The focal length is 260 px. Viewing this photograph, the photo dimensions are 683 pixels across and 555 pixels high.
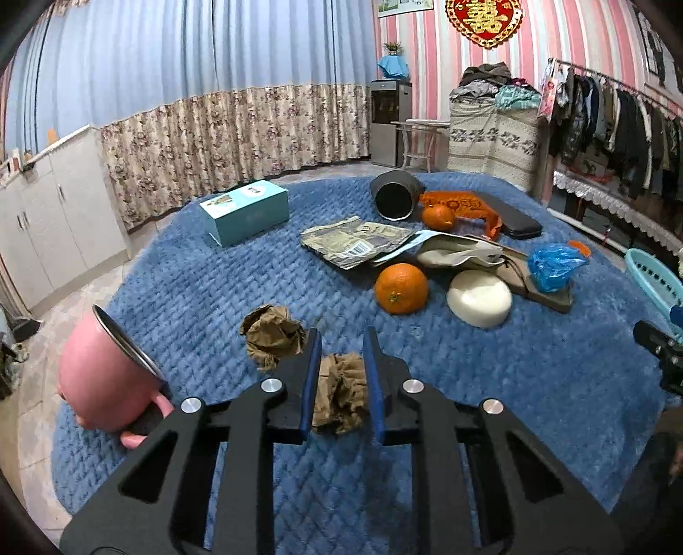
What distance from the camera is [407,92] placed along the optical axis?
2.31m

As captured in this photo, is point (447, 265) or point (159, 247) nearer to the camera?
point (447, 265)

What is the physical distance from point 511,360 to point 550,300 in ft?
0.30

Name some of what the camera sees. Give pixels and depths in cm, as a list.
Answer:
- crumpled brown paper wad (339, 392): 13.1 cm

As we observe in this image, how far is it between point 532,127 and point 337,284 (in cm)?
209.2

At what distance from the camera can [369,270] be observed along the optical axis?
0.853ft

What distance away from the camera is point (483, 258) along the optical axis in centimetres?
21.6

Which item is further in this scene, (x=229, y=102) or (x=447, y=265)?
(x=229, y=102)

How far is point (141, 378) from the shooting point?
118 mm

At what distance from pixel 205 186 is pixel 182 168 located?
273 millimetres

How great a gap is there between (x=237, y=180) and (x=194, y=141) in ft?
1.99

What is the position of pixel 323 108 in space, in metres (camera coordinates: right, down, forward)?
(-0.182, -1.703, 2.370)

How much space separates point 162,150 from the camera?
1.59m

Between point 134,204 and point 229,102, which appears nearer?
point 134,204

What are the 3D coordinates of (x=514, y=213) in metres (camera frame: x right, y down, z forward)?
(0.267, -0.090, 0.336)

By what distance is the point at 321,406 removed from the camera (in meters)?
0.13

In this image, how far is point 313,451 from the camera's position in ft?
0.40

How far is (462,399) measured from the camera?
0.461 feet
